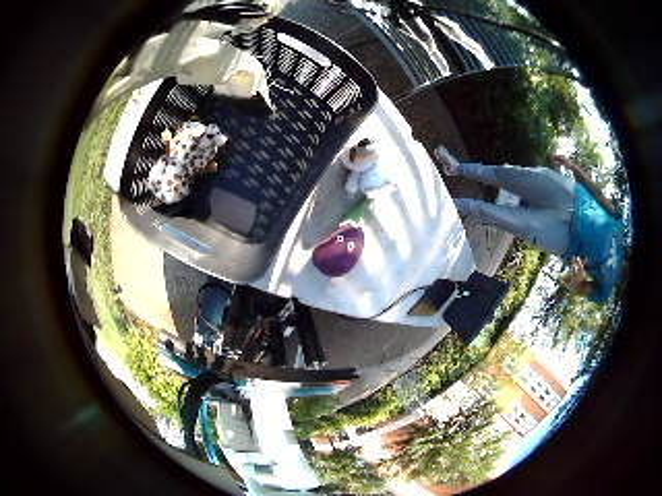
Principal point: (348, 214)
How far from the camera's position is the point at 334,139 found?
219 mm

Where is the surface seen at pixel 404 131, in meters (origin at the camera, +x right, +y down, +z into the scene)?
(0.158, -0.263, 0.359)

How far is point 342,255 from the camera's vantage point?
321 mm

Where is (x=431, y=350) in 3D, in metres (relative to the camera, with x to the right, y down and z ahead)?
(2.313, 3.265, 3.146)

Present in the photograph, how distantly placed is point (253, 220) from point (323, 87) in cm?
29.5

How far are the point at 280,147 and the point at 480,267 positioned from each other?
10.527 feet

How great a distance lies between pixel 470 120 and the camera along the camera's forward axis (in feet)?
2.89

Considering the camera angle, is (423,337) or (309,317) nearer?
(309,317)

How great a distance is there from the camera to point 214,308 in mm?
489

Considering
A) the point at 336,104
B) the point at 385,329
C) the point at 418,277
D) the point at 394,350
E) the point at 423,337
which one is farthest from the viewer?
the point at 423,337

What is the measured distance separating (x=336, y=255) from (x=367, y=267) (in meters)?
0.18

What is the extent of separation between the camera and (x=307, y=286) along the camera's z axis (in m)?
0.42

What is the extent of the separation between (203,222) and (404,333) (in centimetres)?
251.2

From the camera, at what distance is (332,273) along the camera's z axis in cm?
33.7

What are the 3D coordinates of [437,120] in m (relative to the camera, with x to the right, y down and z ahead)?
(0.698, -0.822, 0.915)

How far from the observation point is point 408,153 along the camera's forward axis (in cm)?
38.8

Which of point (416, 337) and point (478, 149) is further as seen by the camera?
point (416, 337)

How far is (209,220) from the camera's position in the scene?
0.26 m

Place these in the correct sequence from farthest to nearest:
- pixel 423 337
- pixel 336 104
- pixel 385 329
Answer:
pixel 423 337
pixel 385 329
pixel 336 104

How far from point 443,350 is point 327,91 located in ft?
16.48

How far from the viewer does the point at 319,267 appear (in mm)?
338

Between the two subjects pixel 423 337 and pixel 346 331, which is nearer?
pixel 346 331

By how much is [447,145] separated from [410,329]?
2332 millimetres
